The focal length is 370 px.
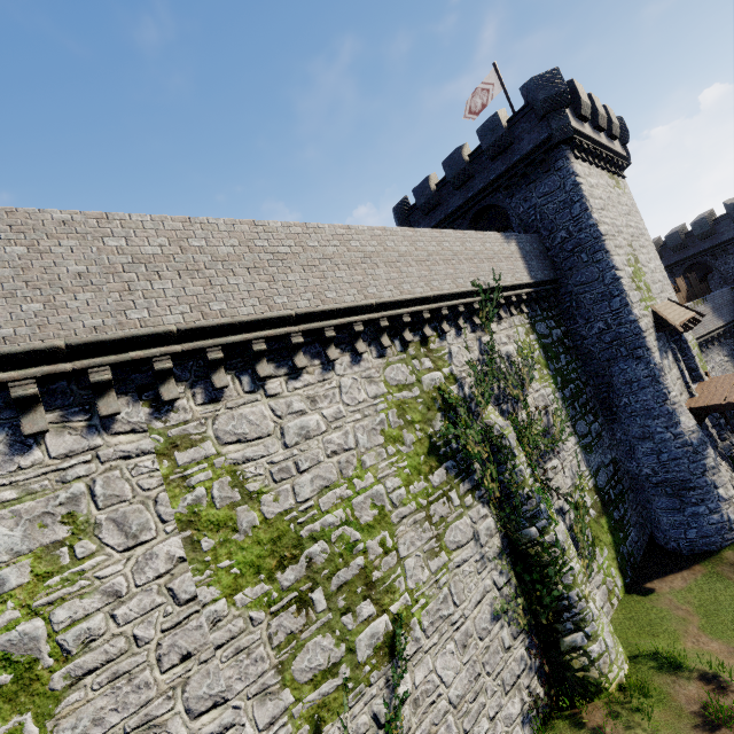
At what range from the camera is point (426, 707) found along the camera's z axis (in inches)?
343

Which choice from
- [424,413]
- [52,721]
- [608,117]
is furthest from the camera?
[608,117]

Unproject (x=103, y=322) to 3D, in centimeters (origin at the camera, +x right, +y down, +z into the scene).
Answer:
(-469, -79, 654)

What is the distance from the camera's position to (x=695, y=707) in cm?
1003

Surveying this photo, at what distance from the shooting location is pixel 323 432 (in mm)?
9109

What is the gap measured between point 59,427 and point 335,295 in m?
6.43

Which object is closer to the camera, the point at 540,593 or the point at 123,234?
the point at 123,234

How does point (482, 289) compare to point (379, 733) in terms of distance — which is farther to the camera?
point (482, 289)

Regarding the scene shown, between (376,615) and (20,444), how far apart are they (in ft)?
25.8

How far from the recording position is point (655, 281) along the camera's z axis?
2103 cm

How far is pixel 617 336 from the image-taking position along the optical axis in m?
17.8

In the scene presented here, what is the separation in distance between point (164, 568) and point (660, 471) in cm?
1999

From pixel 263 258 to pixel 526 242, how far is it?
1437 cm

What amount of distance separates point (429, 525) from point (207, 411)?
264 inches

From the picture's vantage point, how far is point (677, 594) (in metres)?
14.6

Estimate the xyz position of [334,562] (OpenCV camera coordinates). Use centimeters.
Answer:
(-74, 445, 835)

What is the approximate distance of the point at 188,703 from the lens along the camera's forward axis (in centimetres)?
618

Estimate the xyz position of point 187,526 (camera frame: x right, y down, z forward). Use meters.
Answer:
(-3.36, 2.99, 6.87)

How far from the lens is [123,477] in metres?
6.50

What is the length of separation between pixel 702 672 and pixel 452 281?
46.7 ft

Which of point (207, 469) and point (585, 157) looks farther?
point (585, 157)

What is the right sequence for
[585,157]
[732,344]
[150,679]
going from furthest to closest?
[732,344]
[585,157]
[150,679]

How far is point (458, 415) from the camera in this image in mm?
11812
